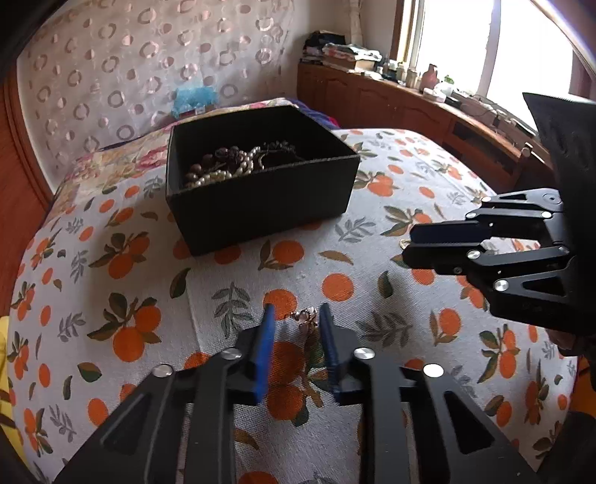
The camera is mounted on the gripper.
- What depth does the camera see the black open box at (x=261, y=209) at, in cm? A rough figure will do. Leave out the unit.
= 14
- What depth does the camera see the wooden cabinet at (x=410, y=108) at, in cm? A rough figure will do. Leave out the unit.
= 103
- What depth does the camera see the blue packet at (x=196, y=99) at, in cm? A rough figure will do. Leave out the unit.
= 138
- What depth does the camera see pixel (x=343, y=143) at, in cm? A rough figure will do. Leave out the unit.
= 15
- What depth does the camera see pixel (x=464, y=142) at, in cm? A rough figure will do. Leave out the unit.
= 85
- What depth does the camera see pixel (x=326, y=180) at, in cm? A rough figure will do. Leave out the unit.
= 15
